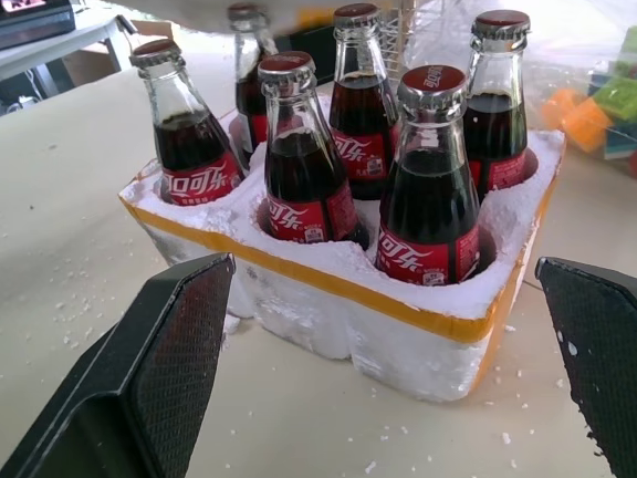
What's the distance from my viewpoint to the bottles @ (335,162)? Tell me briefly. Looks like 0.230m.
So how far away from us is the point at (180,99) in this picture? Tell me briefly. Somewhere near 0.254m.
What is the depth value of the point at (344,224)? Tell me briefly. Close to 0.243m.
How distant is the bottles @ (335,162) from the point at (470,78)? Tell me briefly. It's about 0.086m.
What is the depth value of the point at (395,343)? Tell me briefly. I'd estimate 0.216m.
